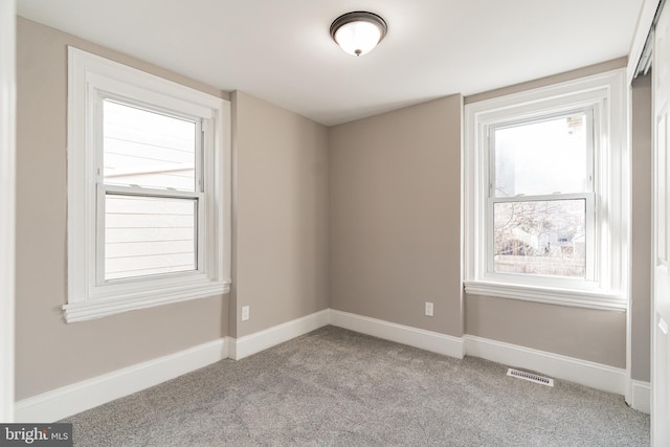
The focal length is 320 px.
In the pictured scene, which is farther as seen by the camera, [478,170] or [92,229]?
[478,170]

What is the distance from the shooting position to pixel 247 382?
7.90ft

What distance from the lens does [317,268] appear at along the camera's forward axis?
3717 millimetres

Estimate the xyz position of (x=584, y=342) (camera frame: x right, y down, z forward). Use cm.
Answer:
(185, 88, 240)

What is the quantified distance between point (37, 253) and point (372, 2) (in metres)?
2.35

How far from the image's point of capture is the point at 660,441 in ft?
4.75

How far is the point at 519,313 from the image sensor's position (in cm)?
267

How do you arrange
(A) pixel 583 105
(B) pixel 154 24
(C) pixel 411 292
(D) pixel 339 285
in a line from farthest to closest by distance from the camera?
1. (D) pixel 339 285
2. (C) pixel 411 292
3. (A) pixel 583 105
4. (B) pixel 154 24

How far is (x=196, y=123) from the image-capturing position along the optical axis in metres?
2.76

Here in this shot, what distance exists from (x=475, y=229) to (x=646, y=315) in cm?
124

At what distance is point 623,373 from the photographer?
225 centimetres

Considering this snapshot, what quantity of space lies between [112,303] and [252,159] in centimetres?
157

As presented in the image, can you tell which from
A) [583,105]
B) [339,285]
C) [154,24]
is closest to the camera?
[154,24]

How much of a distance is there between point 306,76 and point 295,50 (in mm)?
396

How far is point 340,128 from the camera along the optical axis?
147 inches

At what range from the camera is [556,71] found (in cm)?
246

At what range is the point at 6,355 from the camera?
35.5 inches

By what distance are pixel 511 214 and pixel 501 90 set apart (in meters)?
1.06

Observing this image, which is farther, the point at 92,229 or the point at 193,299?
the point at 193,299

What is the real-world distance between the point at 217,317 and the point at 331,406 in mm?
1270

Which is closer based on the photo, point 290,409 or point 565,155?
point 290,409

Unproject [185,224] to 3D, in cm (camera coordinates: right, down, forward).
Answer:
(-125, 1, 271)

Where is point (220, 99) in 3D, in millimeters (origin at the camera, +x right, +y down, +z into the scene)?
(-996, -1073, 2809)
